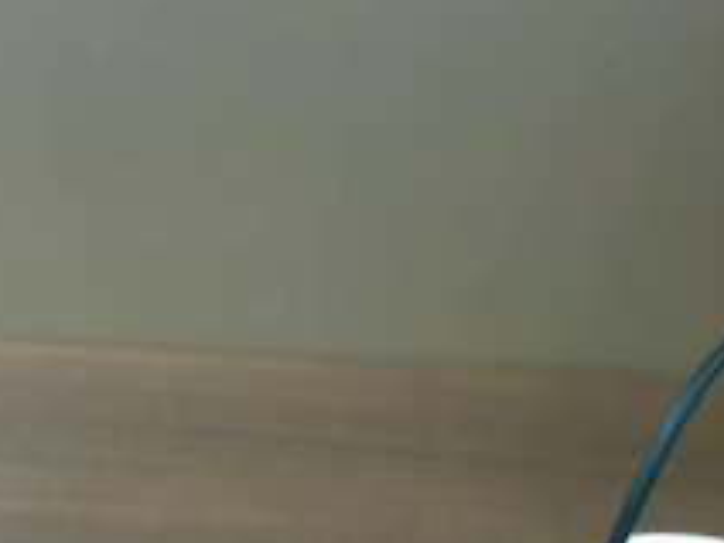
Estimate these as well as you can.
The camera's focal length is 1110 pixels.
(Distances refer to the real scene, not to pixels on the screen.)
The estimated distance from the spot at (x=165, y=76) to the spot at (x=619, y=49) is 237 mm.
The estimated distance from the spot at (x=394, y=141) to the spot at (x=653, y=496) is 230 mm.
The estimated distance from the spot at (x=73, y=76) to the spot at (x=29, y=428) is 186 mm.
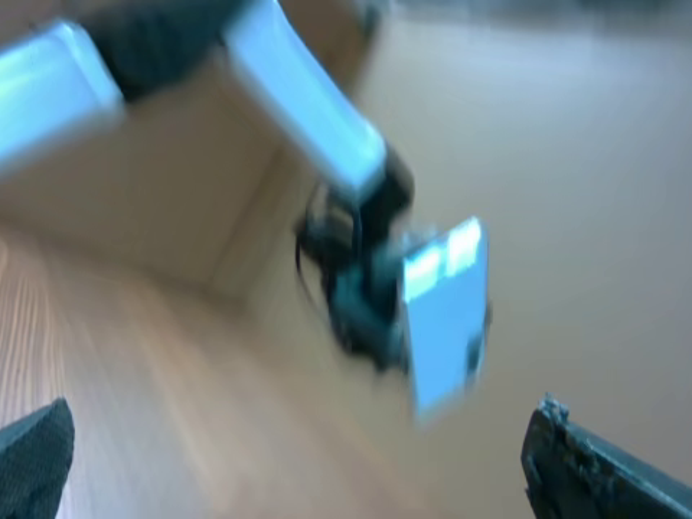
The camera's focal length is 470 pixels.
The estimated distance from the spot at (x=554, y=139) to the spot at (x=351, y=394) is 552 mm.
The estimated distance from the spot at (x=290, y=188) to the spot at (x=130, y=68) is 845 mm.
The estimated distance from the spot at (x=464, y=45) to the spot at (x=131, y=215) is 759 mm.
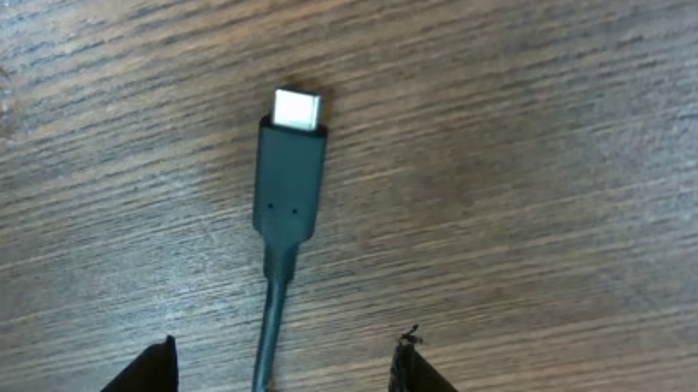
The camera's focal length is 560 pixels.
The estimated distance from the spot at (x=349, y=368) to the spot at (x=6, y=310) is 82 mm.
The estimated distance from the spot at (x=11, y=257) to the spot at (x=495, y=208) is 103 mm.
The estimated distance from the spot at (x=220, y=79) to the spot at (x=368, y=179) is 34 mm.
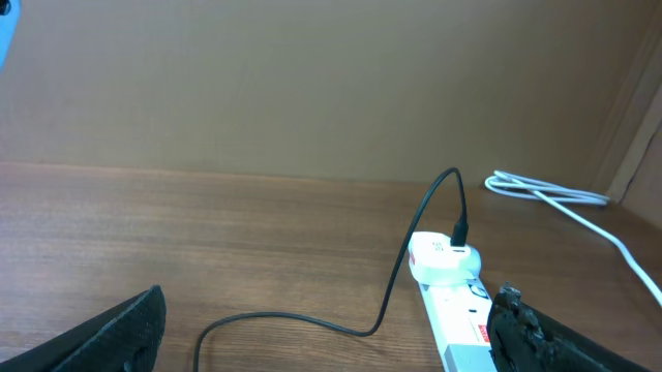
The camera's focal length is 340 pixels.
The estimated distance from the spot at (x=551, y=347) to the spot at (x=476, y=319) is 271 mm.
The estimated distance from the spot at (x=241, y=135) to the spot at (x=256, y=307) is 356 mm.
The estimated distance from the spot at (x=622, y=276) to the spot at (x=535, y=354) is 482 mm.
